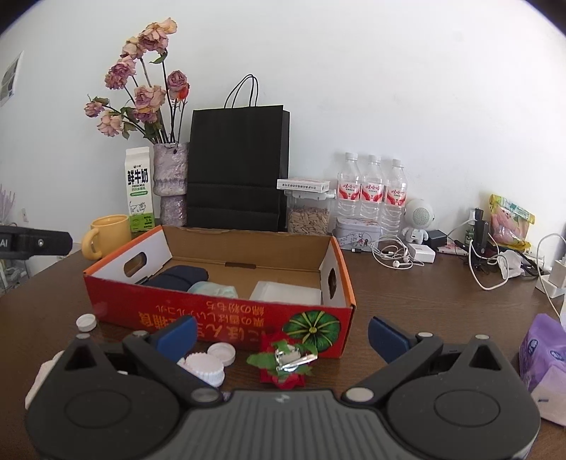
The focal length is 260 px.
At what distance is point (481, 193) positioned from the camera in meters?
0.603

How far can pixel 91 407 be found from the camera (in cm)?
4.1

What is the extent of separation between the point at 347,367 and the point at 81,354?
0.254m

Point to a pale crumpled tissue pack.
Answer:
[214, 290]

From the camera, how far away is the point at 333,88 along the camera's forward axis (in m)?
0.590

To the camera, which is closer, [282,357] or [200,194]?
[282,357]

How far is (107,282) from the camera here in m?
0.255

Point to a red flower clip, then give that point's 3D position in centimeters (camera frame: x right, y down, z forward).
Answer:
(285,363), at (0.1, 9.8, 22.6)

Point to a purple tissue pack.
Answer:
[541, 354]

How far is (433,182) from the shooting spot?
628 mm

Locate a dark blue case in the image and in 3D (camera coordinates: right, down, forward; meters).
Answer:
(177, 278), at (-0.152, 0.032, 0.355)

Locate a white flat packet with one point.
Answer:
(287,294)

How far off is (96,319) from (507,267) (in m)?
0.839

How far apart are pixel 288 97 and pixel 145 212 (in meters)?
0.500

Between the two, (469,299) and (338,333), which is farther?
(469,299)

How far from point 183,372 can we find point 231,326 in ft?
0.665

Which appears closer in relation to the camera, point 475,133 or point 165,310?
point 165,310

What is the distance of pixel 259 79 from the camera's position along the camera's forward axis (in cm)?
61.2

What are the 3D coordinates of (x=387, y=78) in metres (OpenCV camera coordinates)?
(0.280, -0.477, 0.550)

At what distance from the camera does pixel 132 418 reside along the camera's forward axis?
42 mm

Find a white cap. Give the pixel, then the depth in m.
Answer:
(87,322), 0.266 m

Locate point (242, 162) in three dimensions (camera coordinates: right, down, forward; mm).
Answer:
(-100, -224, 601)

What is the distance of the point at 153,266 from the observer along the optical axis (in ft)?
1.387
